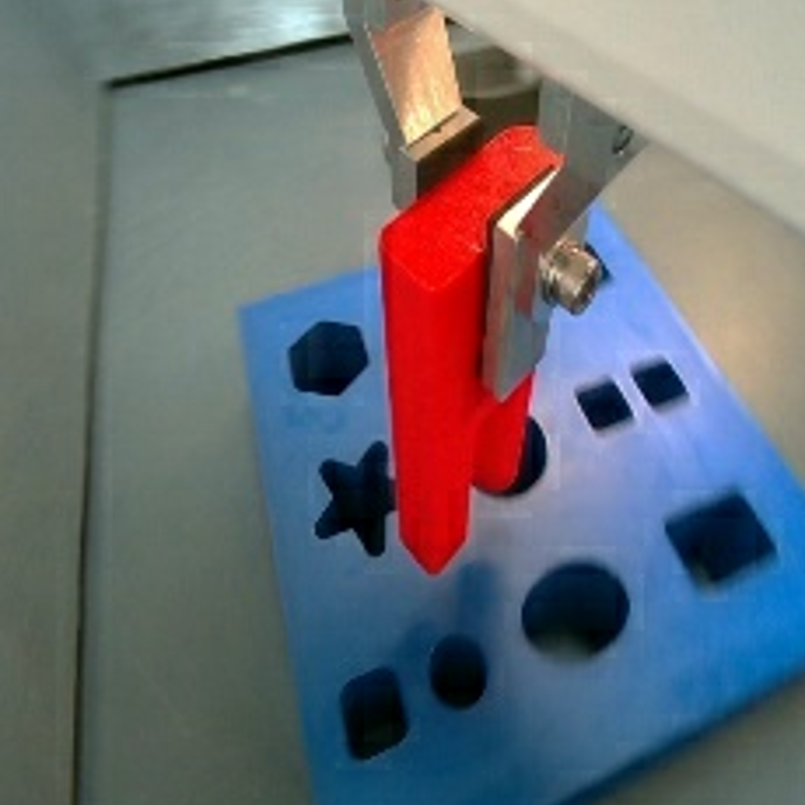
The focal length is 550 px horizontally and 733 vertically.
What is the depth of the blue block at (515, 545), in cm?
23.9
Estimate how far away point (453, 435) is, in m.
0.147
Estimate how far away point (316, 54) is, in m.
0.555
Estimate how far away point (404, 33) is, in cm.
11.6
